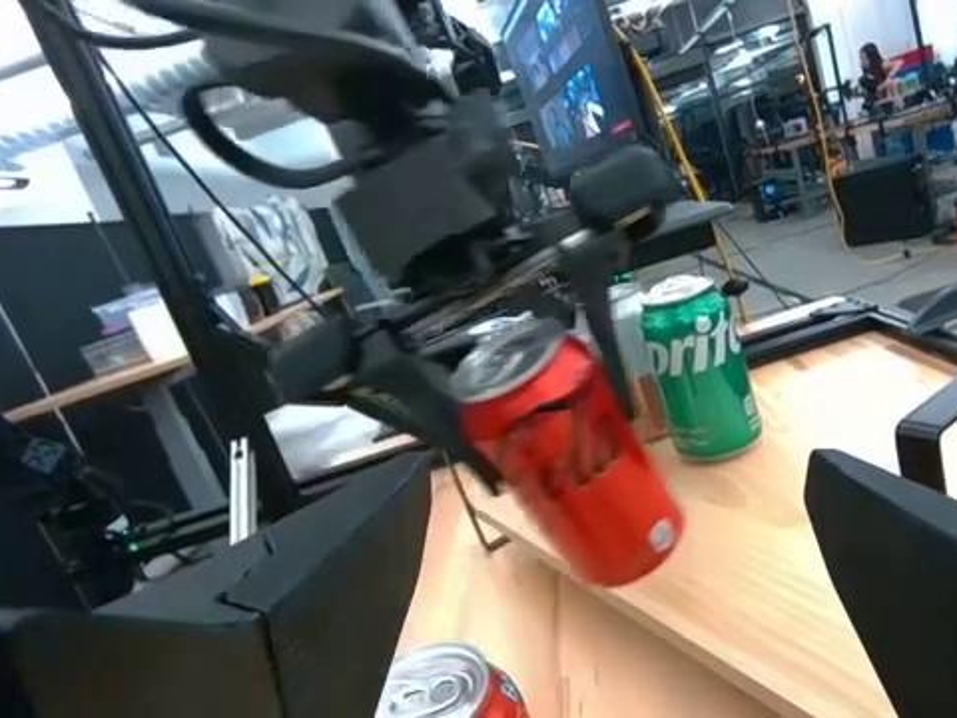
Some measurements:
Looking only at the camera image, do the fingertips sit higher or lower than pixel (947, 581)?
higher
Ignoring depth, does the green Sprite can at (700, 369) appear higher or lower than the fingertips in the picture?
higher
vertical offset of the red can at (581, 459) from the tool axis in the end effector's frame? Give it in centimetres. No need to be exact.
8 cm down
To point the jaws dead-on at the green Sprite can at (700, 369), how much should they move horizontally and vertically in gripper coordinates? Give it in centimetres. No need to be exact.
8 cm to the right, then 10 cm down
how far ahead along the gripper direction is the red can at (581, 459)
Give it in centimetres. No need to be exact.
roughly 14 cm
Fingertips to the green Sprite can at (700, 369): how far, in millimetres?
roughly 345 mm
